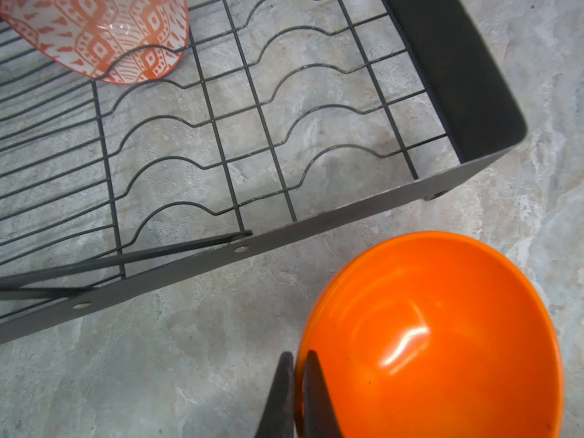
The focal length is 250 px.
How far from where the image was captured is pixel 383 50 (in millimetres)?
213

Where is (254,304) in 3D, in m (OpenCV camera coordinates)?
(-0.028, 0.061, 0.186)

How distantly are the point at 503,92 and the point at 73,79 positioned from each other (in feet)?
1.14

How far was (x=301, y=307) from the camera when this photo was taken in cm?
18.2

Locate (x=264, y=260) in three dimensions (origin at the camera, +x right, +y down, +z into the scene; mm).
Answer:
(-21, 30, 192)

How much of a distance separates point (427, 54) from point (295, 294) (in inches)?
7.28

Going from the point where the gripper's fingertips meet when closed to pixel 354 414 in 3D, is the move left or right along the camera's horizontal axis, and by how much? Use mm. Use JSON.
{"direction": "right", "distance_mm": 27}

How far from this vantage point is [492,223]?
181mm

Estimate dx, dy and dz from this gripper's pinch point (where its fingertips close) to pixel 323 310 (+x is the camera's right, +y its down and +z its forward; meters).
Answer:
(0.012, -0.018, 0.007)

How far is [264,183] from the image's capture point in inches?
7.86

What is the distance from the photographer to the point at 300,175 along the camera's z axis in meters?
0.20

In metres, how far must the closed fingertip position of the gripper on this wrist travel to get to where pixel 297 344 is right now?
0.09

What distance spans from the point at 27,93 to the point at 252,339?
0.31m

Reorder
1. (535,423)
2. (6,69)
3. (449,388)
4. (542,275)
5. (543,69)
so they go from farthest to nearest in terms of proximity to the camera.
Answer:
(6,69) > (543,69) > (542,275) > (449,388) > (535,423)

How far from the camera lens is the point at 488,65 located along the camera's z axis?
129 millimetres

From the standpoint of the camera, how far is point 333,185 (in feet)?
0.64

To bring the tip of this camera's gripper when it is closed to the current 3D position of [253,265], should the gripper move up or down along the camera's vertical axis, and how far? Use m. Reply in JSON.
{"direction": "up", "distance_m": 0.019}

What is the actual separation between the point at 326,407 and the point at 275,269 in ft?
0.42

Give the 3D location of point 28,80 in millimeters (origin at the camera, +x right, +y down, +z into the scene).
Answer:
(-258, -127, 249)

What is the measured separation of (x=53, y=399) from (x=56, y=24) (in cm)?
26.9

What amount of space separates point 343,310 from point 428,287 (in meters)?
0.05

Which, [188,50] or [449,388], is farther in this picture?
[188,50]

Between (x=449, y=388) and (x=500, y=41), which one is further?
(x=500, y=41)

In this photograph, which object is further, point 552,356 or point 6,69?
point 6,69

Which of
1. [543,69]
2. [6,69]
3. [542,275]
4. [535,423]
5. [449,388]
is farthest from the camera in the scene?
[6,69]

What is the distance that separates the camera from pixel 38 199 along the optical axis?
21.8cm

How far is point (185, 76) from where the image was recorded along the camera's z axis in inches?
9.01
